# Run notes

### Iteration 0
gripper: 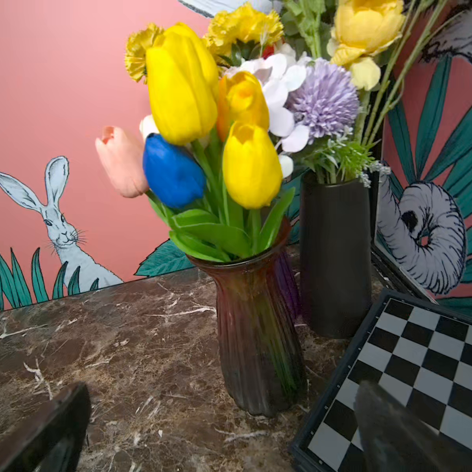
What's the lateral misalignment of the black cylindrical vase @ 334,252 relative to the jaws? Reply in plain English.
That's 13.5 cm right.
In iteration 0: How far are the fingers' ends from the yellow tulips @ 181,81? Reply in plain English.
13.8 cm.

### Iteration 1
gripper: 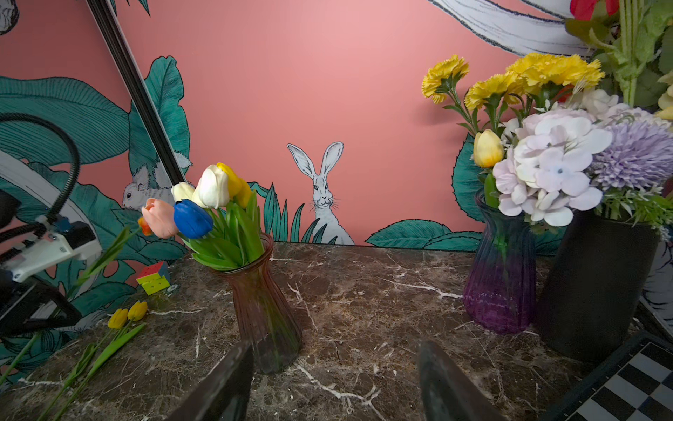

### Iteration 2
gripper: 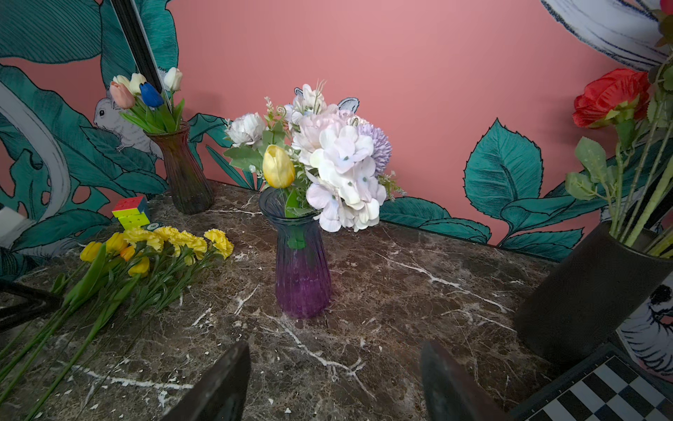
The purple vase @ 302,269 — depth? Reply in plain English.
I'd say 36.6 cm.
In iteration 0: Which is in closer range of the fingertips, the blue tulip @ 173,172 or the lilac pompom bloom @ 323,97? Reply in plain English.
The blue tulip is closer.

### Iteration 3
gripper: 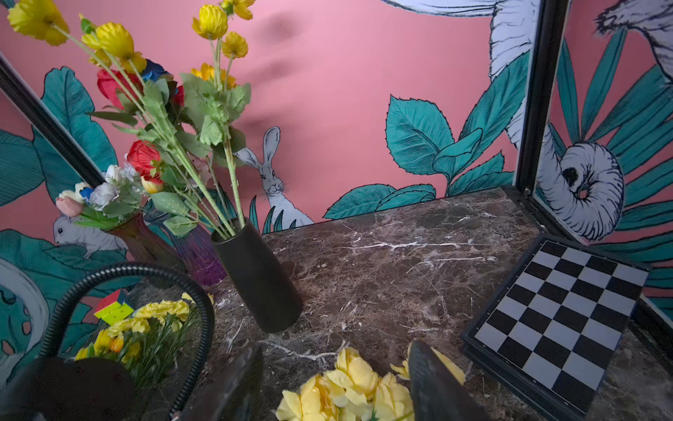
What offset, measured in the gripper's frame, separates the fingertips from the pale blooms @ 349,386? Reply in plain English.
Shift 1.7 cm right, 18.3 cm down and 9.1 cm forward.
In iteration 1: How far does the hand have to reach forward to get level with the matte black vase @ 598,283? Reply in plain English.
The matte black vase @ 598,283: 17.4 cm.
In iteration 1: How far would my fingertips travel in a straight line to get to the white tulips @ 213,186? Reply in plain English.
It's 24.4 cm.
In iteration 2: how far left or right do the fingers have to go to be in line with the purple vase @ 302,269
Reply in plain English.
Just about 5.0 cm left.
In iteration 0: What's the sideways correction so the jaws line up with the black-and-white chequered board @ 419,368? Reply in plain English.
It's 21.4 cm right.
